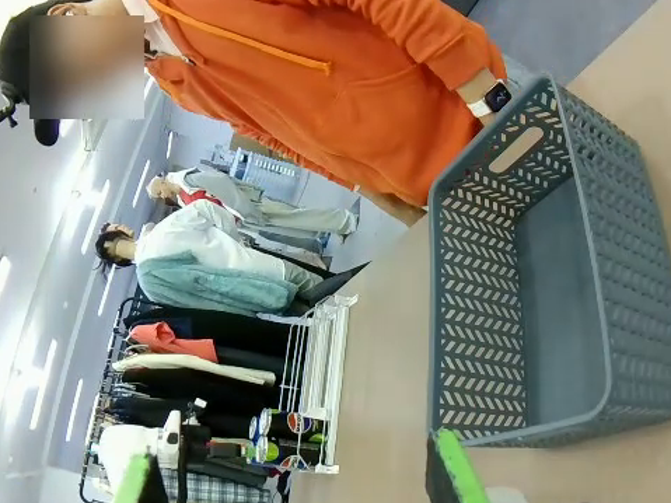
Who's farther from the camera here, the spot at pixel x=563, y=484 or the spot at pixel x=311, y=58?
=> the spot at pixel x=311, y=58
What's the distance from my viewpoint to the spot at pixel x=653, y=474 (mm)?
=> 311 mm
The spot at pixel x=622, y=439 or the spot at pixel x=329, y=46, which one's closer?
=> the spot at pixel x=622, y=439
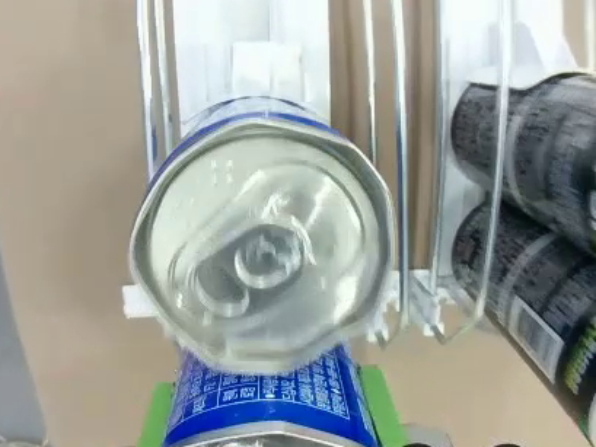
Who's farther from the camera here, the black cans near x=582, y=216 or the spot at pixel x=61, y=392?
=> the spot at pixel x=61, y=392
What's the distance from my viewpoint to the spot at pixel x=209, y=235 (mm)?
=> 95 mm
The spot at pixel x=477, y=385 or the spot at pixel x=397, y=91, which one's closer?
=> the spot at pixel x=397, y=91
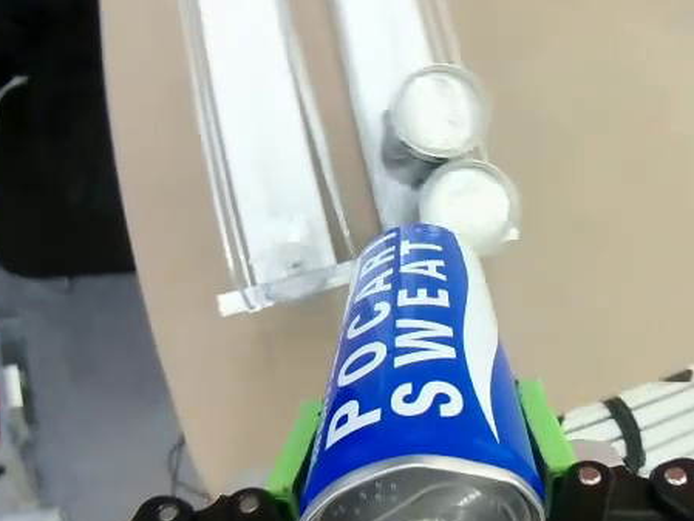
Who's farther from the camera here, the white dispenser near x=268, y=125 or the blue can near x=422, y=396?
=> the white dispenser
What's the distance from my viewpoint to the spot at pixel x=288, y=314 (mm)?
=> 452 mm
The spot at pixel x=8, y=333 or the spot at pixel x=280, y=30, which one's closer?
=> the spot at pixel x=280, y=30
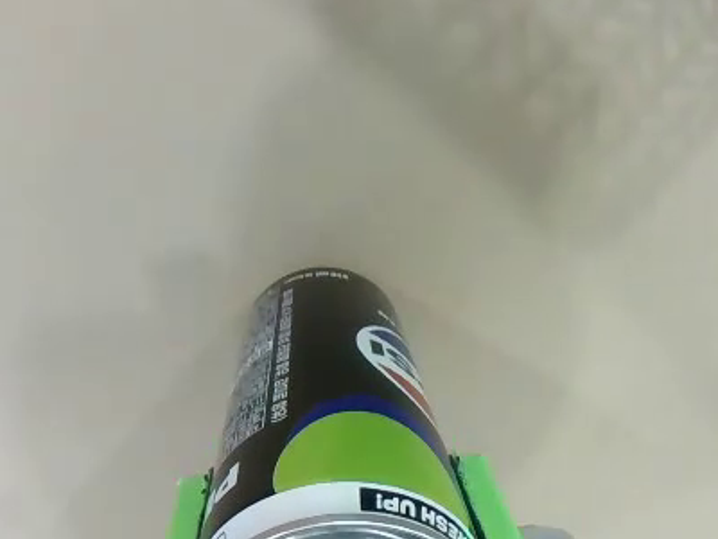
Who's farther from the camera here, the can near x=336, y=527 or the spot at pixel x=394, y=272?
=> the spot at pixel x=394, y=272
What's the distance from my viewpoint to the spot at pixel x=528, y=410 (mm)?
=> 258 mm
